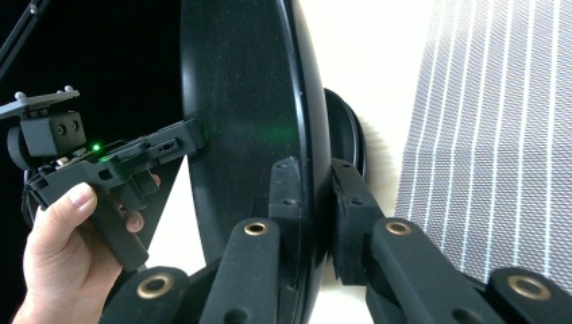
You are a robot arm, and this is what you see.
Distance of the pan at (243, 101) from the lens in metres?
0.184 meters
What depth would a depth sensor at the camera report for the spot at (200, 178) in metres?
0.261 meters
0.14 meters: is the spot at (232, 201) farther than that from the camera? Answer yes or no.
Yes
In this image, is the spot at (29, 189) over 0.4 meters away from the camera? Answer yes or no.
No
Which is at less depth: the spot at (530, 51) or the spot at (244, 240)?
The spot at (244, 240)
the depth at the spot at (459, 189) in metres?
0.195 meters
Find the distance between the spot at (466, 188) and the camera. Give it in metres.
0.192 meters
